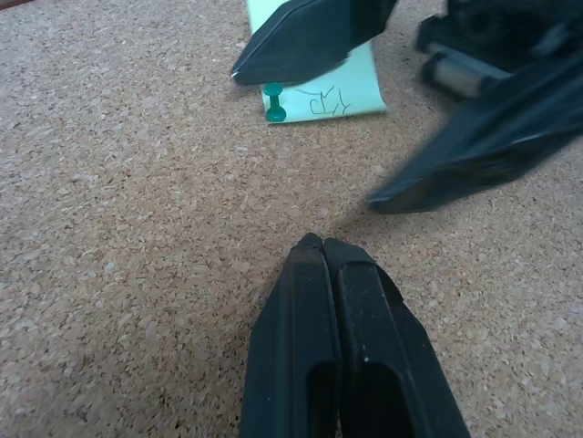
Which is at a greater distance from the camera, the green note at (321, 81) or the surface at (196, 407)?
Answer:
The green note at (321, 81).
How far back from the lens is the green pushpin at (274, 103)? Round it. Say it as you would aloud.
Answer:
Thirteen centimetres.
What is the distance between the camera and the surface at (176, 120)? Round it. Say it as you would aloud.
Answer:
Thirteen centimetres.
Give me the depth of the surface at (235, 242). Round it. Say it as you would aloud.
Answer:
Eleven centimetres.
